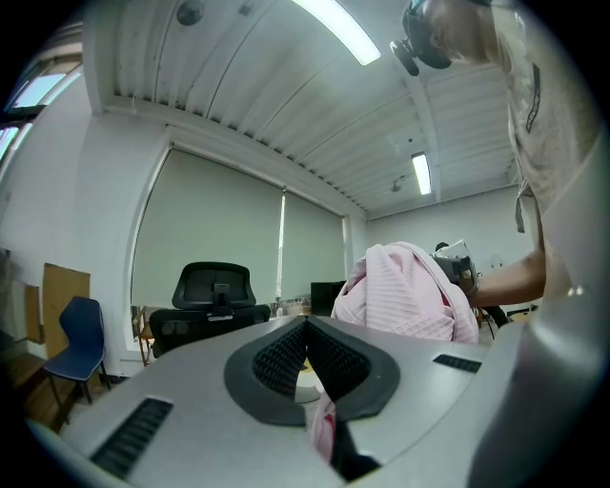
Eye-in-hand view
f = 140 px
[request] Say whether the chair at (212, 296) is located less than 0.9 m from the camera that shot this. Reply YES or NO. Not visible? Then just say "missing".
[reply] YES
